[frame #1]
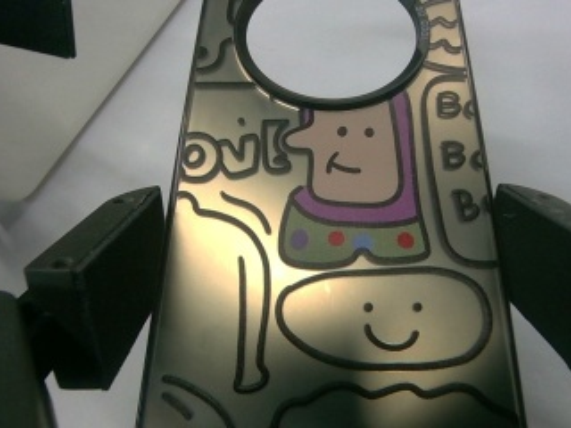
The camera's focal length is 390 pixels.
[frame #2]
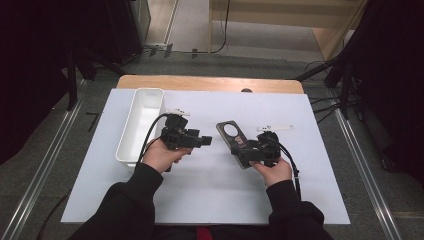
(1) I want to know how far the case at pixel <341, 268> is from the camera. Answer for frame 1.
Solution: ~74 millimetres.
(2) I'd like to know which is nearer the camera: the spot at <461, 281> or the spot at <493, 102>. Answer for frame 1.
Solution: The spot at <461, 281>.
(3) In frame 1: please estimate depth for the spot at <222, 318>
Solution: ~81 millimetres.
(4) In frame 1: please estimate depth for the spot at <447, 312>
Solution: ~70 millimetres.
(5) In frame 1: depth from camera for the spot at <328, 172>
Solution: ~81 millimetres.
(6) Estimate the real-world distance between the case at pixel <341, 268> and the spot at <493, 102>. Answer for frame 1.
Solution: ~127 millimetres.
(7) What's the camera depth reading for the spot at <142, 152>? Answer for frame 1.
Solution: ~260 millimetres.
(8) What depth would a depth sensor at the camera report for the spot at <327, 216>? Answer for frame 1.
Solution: ~77 millimetres.
